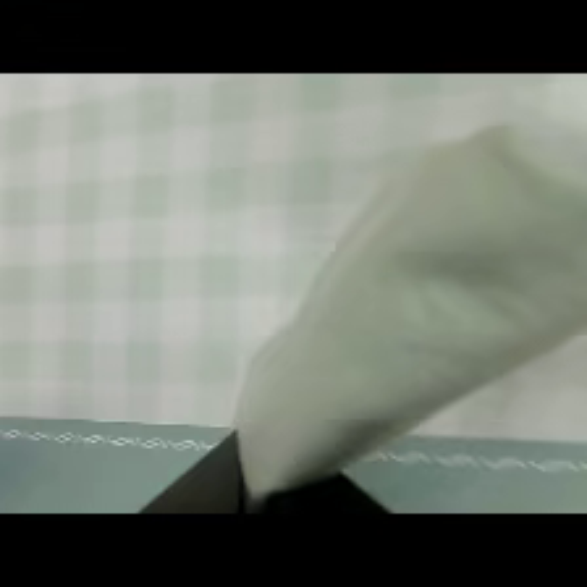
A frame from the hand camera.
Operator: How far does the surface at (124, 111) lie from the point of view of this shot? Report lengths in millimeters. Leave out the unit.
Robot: 592
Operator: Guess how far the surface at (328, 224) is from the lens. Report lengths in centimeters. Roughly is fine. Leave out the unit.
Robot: 52
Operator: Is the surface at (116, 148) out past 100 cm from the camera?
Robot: Nope
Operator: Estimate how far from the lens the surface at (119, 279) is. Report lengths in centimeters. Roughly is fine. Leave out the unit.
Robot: 59
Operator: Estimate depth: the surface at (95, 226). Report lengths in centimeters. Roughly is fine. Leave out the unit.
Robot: 60
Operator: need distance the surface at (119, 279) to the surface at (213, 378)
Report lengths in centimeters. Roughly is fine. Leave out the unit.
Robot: 14
